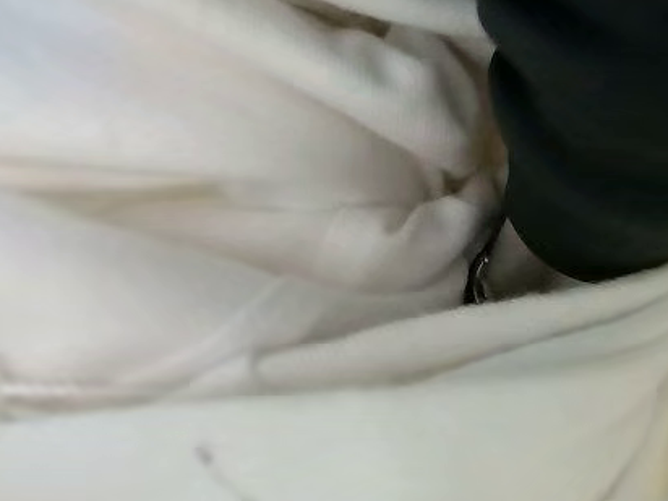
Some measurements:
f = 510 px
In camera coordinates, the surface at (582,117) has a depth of 60mm.
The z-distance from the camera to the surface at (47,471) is 107mm.
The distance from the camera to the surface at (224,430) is 101mm.
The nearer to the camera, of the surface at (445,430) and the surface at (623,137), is the surface at (623,137).
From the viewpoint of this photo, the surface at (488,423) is 87mm away.
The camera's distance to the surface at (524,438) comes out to 88mm.
